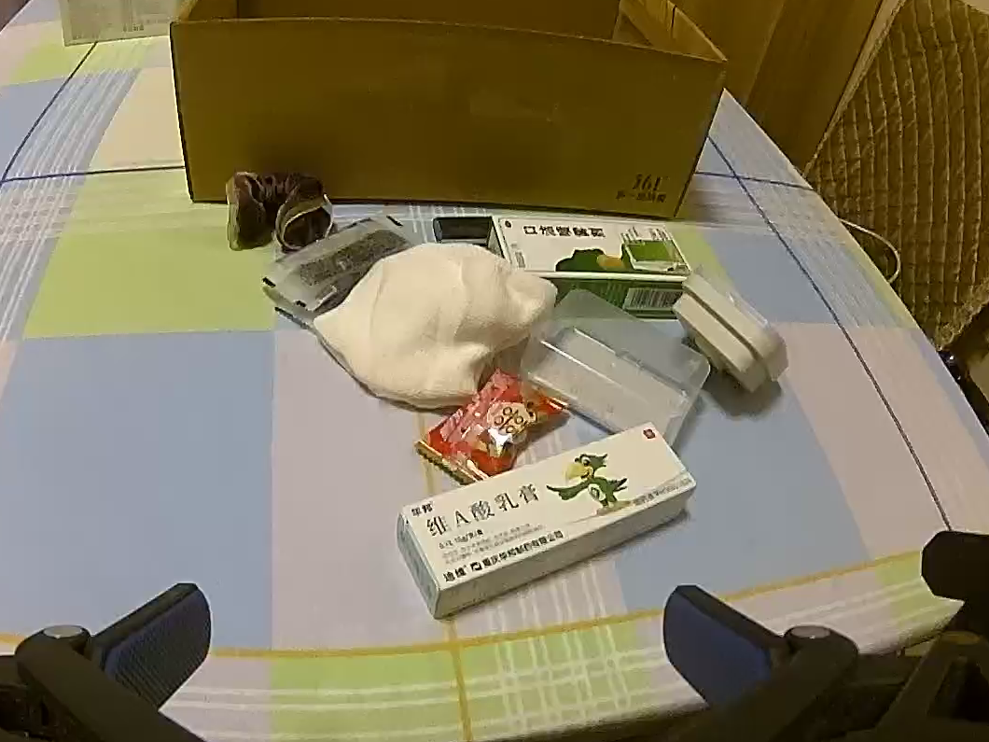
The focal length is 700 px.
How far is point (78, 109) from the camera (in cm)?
48.9
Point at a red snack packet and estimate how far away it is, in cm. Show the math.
Location: (494, 426)
Endpoints: (465, 406), (517, 456)
Apparent size = √((517 - 465)² + (456 - 406)²) = 72 px
True size ≈ 3.4 cm
Depth = focal length · true size / apparent size = 700 · 3.4 / 72 = 33.1 cm
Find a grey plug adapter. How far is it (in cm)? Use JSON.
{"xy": [728, 337], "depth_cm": 33.0}
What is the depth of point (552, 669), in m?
0.262
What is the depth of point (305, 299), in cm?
35.7
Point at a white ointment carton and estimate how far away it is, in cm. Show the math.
Location: (546, 519)
Endpoints: (527, 465), (568, 567)
Apparent size = √((568 - 527)² + (567 - 465)²) = 110 px
True size ≈ 4.6 cm
Depth = focal length · true size / apparent size = 700 · 4.6 / 110 = 29.3 cm
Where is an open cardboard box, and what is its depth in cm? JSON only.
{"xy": [448, 101], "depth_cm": 38.0}
